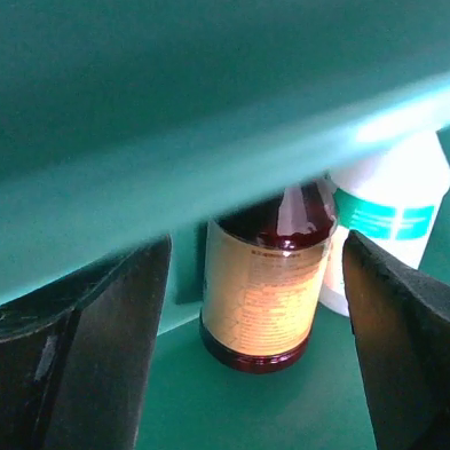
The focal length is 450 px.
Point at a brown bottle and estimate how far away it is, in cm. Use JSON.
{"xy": [268, 250], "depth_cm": 14.0}
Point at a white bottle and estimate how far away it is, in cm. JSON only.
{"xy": [389, 192], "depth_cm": 15.6}
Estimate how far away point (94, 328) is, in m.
0.089
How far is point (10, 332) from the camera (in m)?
0.065
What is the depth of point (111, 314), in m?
0.099
